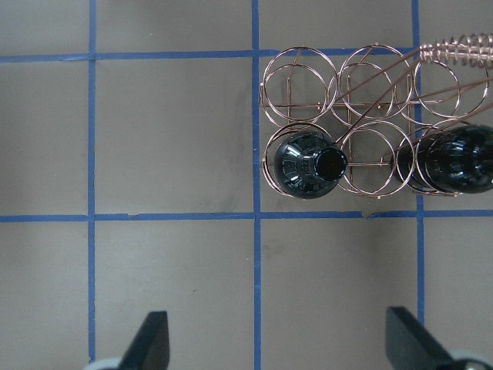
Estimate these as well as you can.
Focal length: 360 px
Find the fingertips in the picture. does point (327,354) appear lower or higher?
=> lower
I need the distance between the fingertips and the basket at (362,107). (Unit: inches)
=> 16.8
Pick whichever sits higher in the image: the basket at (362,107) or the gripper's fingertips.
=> the basket at (362,107)
